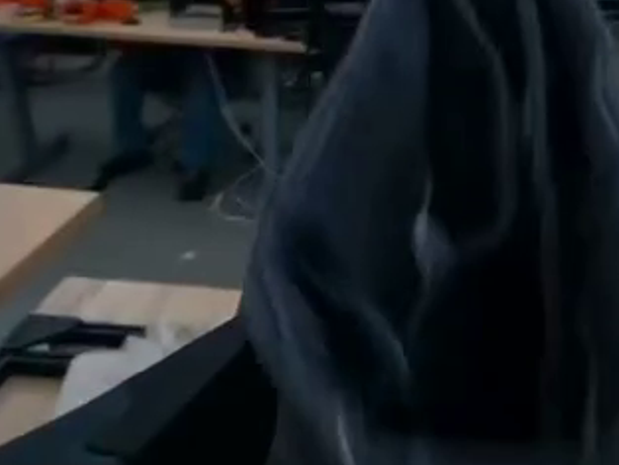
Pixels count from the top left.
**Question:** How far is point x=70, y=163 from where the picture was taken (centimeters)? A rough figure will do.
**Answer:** 331 cm, roughly.

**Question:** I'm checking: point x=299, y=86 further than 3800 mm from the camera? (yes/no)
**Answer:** No

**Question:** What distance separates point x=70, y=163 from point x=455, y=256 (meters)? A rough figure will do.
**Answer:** It comes to 3.45 m.

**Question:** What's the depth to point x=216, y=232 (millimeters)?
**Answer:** Maybe 2776 mm.

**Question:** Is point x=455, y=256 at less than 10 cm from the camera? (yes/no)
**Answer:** Yes

